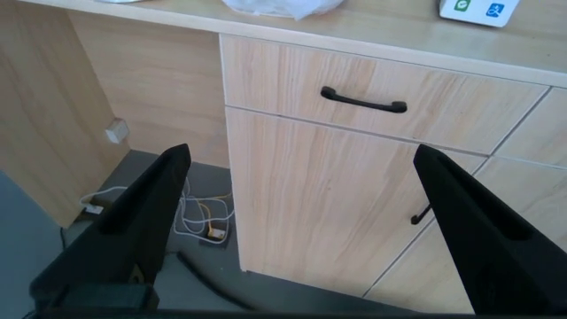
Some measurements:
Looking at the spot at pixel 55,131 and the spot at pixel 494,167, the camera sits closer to the spot at pixel 494,167.
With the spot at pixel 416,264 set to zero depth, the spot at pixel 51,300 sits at -67.6 centimetres.
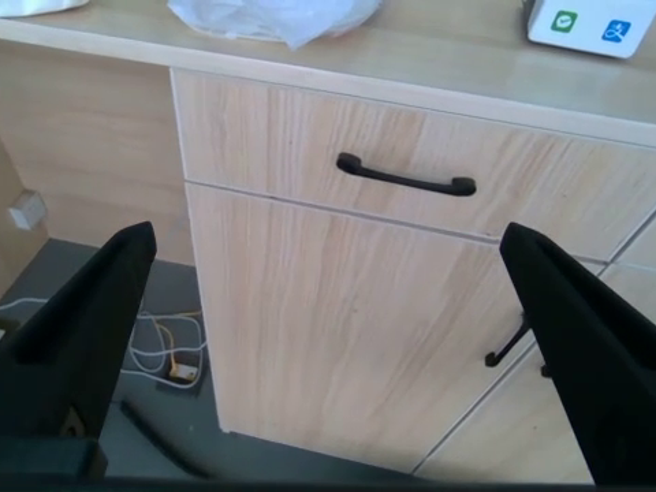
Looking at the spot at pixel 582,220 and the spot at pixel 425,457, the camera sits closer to the spot at pixel 582,220.
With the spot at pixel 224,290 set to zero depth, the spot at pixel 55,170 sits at 52.3 centimetres.
